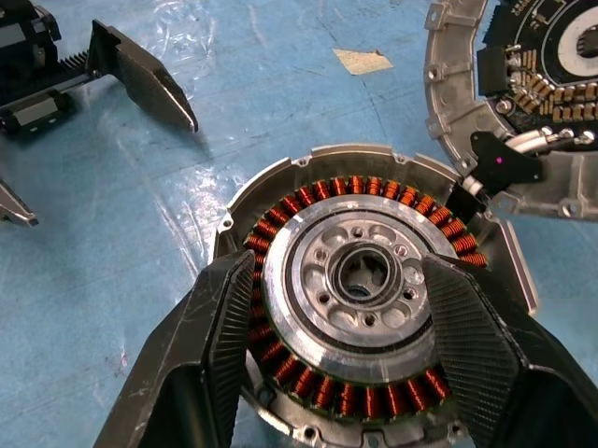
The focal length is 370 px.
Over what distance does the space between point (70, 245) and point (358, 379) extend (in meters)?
0.137

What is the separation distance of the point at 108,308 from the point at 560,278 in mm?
175

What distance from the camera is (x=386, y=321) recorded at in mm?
105

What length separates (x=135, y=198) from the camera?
17.2cm

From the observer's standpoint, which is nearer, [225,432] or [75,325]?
[225,432]

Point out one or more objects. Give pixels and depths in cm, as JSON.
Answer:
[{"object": "round grey lid", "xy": [523, 112], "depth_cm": 10.5}, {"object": "blue plastic-covered table", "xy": [113, 234], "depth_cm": 16.3}, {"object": "small pale scrap", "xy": [363, 63], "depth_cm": 20.7}, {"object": "round silver motor housing", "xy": [281, 187], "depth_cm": 12.7}]

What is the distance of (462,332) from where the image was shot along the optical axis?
81mm

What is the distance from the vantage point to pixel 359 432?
0.091 m

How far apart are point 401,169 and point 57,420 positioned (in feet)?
0.482

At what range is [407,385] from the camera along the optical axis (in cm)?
9.5

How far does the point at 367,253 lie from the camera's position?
0.114 metres

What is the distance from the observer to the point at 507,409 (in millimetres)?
63

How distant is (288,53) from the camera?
217 mm

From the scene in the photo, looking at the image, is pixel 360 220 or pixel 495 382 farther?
pixel 360 220

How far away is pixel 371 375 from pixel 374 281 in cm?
2.9

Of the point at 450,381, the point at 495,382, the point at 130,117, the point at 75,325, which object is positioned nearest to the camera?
the point at 495,382

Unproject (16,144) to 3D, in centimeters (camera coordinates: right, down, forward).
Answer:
(-14.7, -4.2, 19.2)

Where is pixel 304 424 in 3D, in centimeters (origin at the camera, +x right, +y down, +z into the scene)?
(0.2, 5.1, 9.2)
